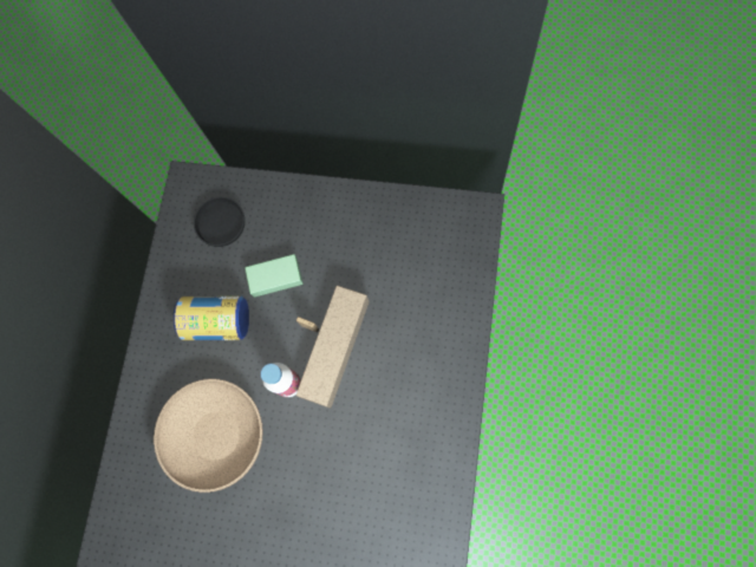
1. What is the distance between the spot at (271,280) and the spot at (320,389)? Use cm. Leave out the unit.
21.3
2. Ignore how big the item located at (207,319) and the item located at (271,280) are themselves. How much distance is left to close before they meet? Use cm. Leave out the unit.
1.3
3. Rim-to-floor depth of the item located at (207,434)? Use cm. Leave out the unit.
4.2
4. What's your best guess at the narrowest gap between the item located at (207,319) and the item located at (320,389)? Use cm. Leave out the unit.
12.2
